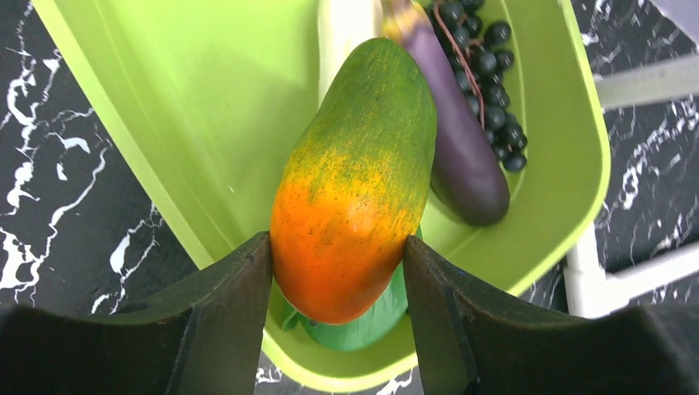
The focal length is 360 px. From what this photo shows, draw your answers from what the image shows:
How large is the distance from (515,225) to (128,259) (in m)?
0.29

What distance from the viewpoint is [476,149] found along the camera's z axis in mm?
252

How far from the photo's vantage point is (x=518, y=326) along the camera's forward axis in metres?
0.05

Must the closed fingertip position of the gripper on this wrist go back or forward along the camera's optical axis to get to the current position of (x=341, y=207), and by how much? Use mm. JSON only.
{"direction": "back", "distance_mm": 31}

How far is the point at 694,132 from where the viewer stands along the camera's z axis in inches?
15.58

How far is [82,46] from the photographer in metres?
0.16

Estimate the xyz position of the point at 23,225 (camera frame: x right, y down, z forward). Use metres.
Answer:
(-0.203, 0.016, 0.223)

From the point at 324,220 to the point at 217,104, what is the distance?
0.551 ft

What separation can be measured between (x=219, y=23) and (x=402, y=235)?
0.20 meters

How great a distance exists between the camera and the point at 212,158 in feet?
0.81

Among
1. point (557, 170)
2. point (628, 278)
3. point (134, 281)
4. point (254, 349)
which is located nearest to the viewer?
point (254, 349)

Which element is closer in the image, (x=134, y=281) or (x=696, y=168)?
(x=134, y=281)

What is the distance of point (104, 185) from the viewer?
234 mm

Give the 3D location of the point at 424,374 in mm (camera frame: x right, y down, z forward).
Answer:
(25, 53, 109)

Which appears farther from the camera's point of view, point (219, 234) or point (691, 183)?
point (691, 183)

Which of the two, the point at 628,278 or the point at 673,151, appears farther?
the point at 673,151

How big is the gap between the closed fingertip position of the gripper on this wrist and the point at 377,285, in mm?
26

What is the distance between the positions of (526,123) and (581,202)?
77mm

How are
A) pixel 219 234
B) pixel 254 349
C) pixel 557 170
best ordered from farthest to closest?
pixel 557 170 > pixel 219 234 > pixel 254 349

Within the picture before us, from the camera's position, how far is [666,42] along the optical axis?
0.37 m

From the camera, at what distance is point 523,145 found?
288mm

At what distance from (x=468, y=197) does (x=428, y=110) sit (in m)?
0.14

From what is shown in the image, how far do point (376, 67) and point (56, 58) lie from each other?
21.2 centimetres

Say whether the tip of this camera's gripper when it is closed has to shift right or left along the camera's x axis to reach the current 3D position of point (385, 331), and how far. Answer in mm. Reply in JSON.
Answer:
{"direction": "right", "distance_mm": 27}

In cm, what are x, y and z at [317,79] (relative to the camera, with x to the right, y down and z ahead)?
(-1.9, -9.1, 26.5)

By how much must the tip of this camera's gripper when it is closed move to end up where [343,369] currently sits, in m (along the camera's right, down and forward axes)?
(0.003, 0.084, 0.063)

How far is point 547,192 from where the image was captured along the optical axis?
28.2cm
